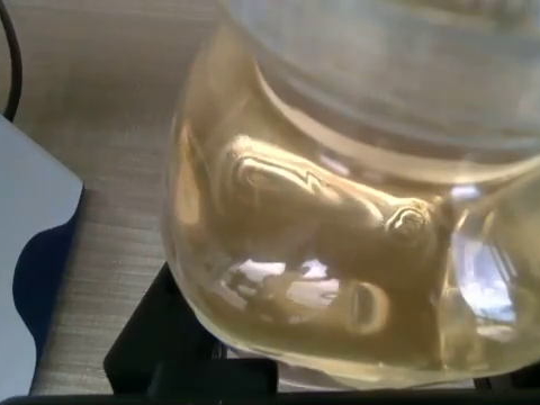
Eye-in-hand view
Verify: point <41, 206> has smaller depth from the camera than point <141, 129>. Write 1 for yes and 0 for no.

1

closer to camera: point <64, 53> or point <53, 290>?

Point <53, 290>.

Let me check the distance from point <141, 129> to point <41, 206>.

6.5 cm.

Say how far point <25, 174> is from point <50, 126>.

6.4 cm.

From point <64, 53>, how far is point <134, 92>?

5.6 cm.

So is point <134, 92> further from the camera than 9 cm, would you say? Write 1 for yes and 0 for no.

1

